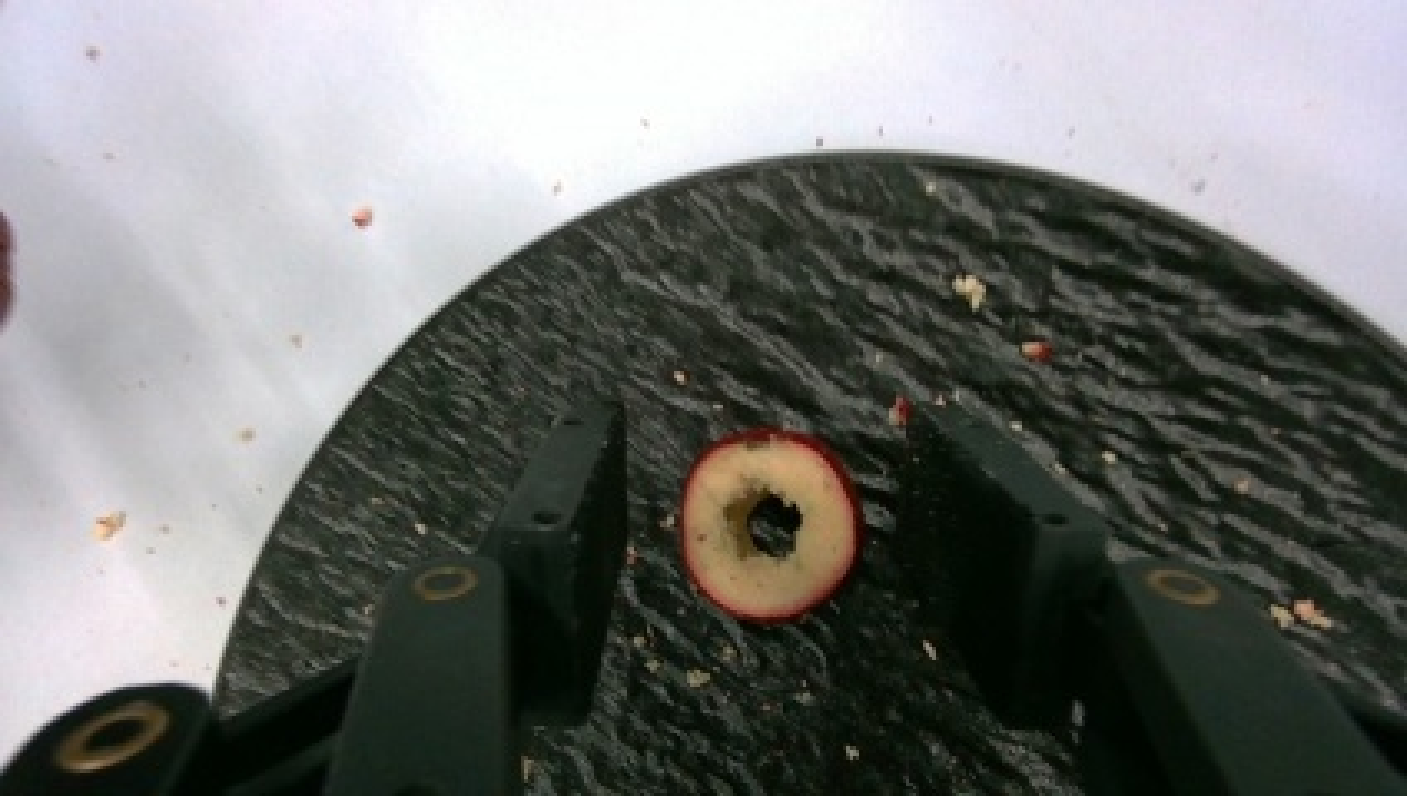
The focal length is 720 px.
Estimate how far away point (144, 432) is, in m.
0.17
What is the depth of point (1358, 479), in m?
0.10
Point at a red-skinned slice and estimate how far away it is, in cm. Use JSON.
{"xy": [758, 462], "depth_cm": 10.9}
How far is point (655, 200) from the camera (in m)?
0.13
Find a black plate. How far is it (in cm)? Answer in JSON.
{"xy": [758, 276], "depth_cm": 12.5}
